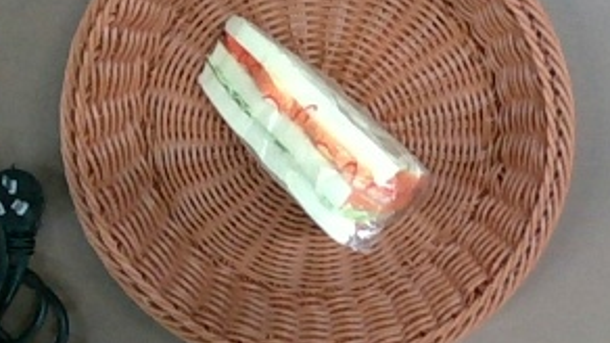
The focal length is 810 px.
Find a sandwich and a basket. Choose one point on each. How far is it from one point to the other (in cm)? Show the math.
Sandwich: at (314, 136), depth: about 41.5 cm
Basket: at (163, 245), depth: about 51.5 cm
Offset across the image: about 11.9 cm
Depth offset = 51.5 - 41.5 = 10.0 cm
Straight-line distance = sqrt(offset across the image^2 + depth offset^2) = sqrt(11.9^2 + 10.0^2) = 15.5 cm
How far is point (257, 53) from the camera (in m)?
0.446
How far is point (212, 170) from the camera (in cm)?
51.3
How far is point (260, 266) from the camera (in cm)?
53.7
